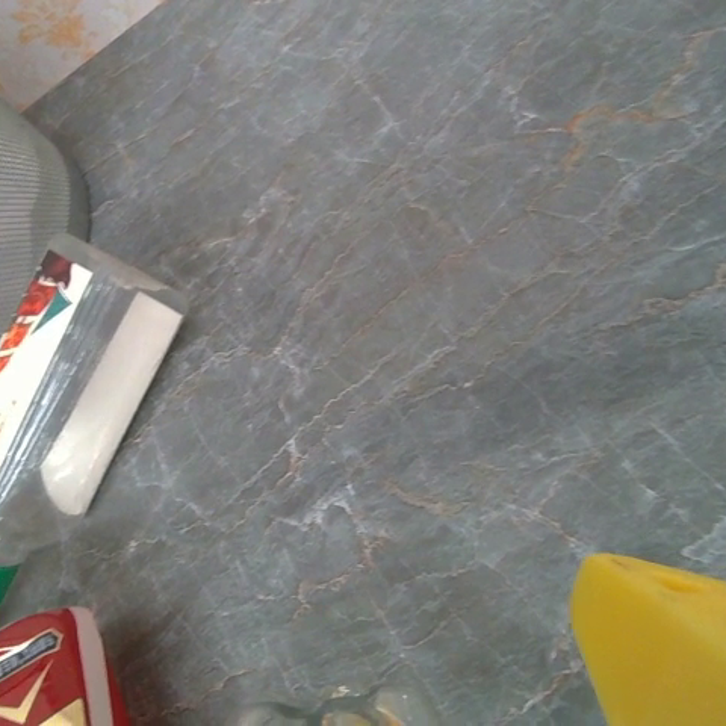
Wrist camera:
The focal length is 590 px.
### Is the white-and-red-labelled bottle at (x=67, y=394) within a radius of 31 cm around the gripper fingertips? True or false?
true

